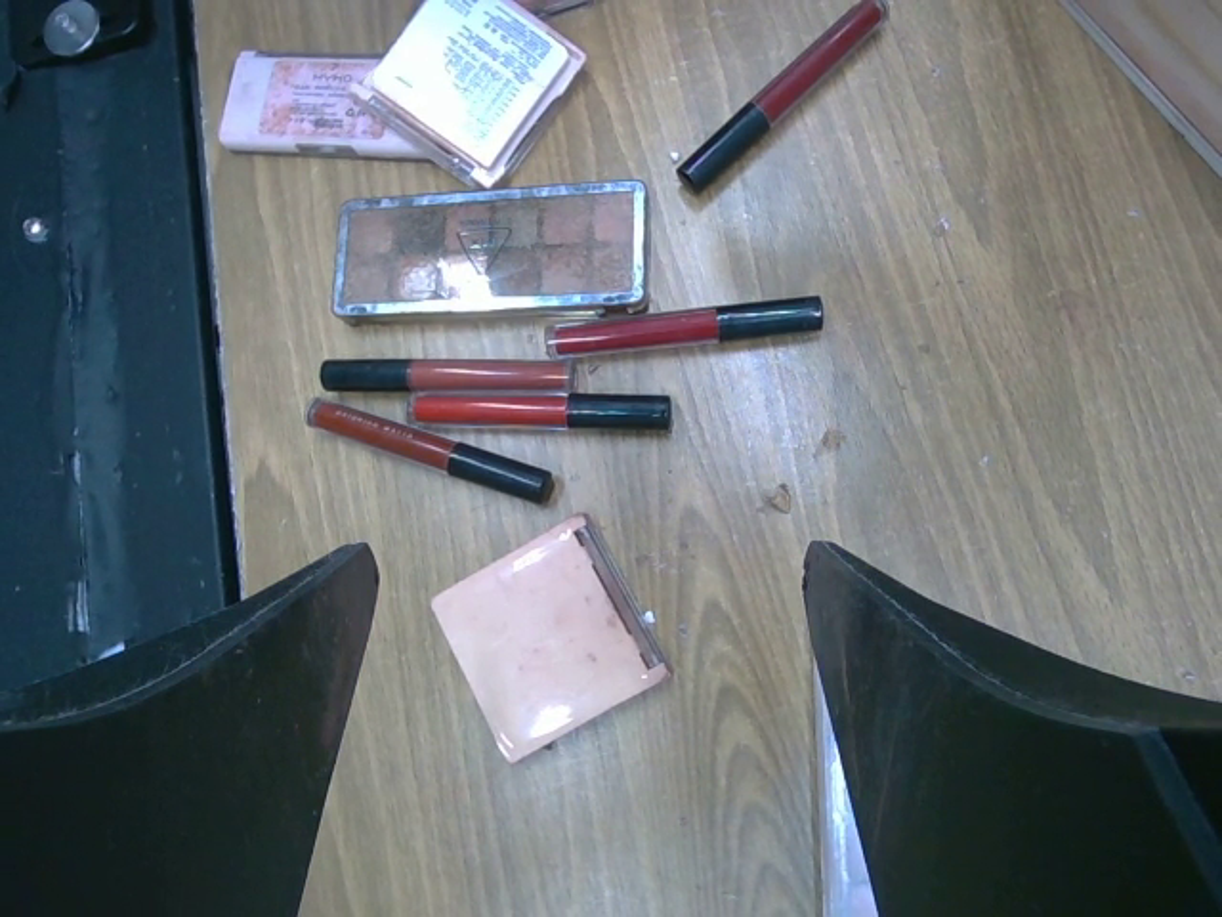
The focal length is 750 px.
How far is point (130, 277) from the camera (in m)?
0.336
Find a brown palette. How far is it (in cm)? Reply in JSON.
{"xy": [491, 249], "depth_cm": 30.0}
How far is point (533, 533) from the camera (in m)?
0.287
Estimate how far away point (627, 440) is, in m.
0.287
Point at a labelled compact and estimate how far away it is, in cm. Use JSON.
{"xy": [476, 81], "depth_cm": 30.0}
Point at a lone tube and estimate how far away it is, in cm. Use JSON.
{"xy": [783, 86], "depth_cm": 28.9}
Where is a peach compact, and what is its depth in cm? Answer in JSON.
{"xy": [554, 640], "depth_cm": 26.9}
